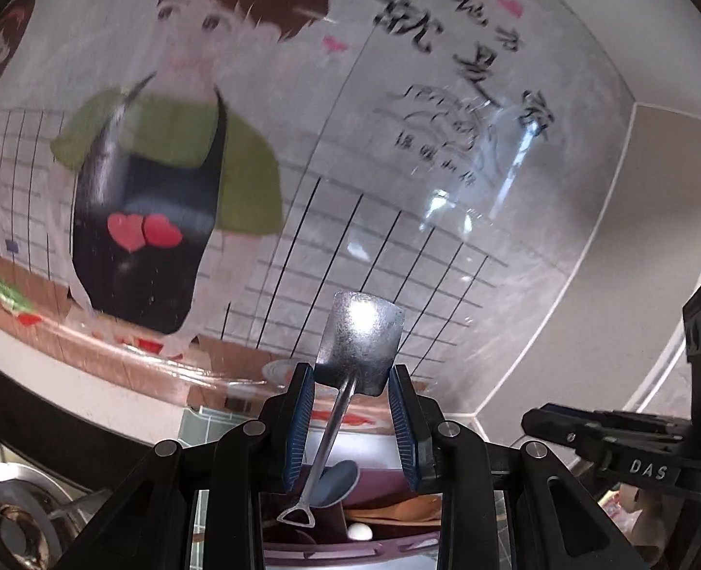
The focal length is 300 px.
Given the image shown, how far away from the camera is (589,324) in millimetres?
318

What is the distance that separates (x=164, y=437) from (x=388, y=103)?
0.418 metres

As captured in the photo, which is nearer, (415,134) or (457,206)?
(415,134)

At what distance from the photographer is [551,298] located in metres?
0.377

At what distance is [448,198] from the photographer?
0.275 metres

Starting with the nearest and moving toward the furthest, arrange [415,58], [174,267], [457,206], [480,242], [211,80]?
[211,80], [415,58], [174,267], [457,206], [480,242]

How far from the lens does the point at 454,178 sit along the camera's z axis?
0.267m

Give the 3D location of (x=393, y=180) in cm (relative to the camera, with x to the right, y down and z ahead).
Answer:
(3.9, -9.5, 25.8)

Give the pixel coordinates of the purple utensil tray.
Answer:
(377, 486)

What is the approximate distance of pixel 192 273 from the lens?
26.0 cm

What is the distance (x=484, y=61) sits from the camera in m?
0.212

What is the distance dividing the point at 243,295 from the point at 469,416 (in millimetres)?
427

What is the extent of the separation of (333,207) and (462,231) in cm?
13.8

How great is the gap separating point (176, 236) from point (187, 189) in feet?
0.149

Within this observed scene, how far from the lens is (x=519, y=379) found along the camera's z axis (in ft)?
1.341

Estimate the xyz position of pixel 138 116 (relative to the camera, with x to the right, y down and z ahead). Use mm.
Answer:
(-185, -150, 180)

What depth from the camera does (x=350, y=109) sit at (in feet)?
0.726

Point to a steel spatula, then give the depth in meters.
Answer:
[360,333], 0.136 meters

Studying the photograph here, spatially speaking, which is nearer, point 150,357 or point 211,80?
point 211,80
